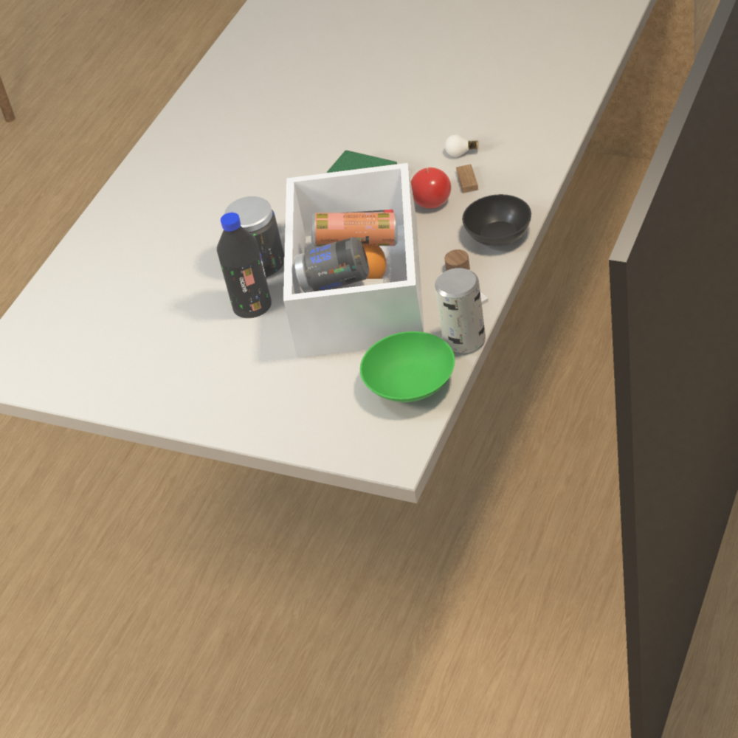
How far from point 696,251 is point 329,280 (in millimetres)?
565

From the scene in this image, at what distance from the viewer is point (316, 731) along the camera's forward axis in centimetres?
272.2

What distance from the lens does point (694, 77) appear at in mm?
2003

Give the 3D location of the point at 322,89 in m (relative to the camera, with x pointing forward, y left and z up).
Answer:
(2.981, 0.087, 0.524)

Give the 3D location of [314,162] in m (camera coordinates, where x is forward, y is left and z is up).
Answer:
(2.823, 0.096, 0.366)

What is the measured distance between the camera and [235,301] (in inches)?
99.76

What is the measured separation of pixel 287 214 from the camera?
8.318ft

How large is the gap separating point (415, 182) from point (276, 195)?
267mm

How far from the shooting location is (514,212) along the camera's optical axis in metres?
2.62

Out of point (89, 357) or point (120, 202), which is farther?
point (120, 202)

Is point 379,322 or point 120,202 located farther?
point 120,202

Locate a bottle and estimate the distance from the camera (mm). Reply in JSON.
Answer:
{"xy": [243, 269], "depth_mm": 2480}

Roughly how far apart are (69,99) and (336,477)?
2246 millimetres

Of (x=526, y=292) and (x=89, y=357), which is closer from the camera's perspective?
(x=89, y=357)

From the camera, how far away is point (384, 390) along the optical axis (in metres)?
2.38

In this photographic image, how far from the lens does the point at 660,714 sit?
2573mm

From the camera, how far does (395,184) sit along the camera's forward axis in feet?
8.53

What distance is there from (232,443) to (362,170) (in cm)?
52.6
